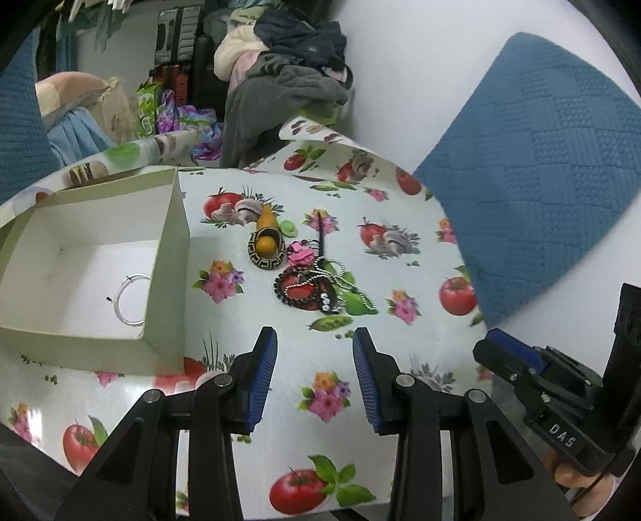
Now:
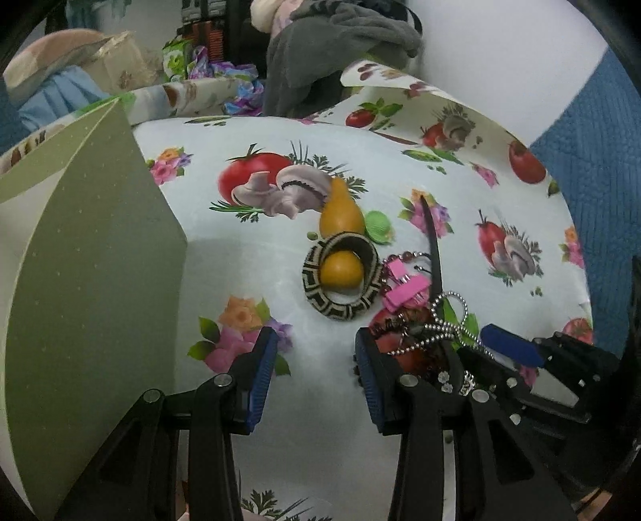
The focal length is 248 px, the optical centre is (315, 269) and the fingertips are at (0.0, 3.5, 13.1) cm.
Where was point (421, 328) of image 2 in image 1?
[308, 272]
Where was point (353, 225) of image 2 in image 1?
[272, 225]
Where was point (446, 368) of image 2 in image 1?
[325, 292]
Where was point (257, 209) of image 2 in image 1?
[225, 222]
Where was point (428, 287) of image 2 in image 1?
[313, 254]
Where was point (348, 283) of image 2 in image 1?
[269, 250]
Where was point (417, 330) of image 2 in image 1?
[306, 272]
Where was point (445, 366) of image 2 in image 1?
[324, 291]
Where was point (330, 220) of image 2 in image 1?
[261, 224]
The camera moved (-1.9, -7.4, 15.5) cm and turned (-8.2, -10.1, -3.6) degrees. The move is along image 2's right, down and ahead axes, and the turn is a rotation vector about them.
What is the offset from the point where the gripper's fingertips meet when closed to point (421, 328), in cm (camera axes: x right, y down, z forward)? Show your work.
Match in image 1: (308, 272)
Lens distortion: small
Corrected for the turn = (308, 272) rotated by (8.2, 10.1, 3.6) degrees = (353, 237)
Disparity in y = 237 - 328 = -91 px
Pixels from centre = 237 - 269 = -32 px
Depth = (focal length × move down - pixels from centre × move ahead) / disparity = (248 × (-7.4) - (-32) × 15.5) / (-91) = (-1835.2 - (-496)) / (-91) = -1339.2 / (-91) = 14.7 cm
Right of the camera ≈ 6.9 cm
Down from the camera ≈ 3.9 cm
Offset = (right, down, depth) - fingertips = (6.9, 3.9, 14.7) - (0.0, 3.5, 13.1) = (6.9, 0.4, 1.6) cm
Would closing now pinch that exact spot? no
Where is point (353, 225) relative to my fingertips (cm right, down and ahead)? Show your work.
Match in image 1: (272, 225)
Lens distortion: small
Corrected for the turn = (272, 225) rotated by (8.2, 10.1, 3.6) degrees = (319, 187)
Disparity in y = 187 - 225 = -38 px
Pixels from centre = 187 - 269 = -82 px
Depth = (focal length × move down - pixels from centre × move ahead) / disparity = (248 × (-7.4) - (-82) × 15.5) / (-38) = (-1835.2 - (-1271)) / (-38) = -564.2 / (-38) = 14.8 cm
Right of the camera = (x - centre x) × depth / focal length = (353 - 315) × 14.8 / 248 = 2.3 cm
Down from the camera = (y - centre y) × depth / focal length = (225 - 269) × 14.8 / 248 = -2.6 cm
Offset = (right, down, depth) - fingertips = (2.3, -2.6, 14.8) - (0.0, 3.5, 13.1) = (2.3, -6.1, 1.7) cm
Would closing now pinch that exact spot? no
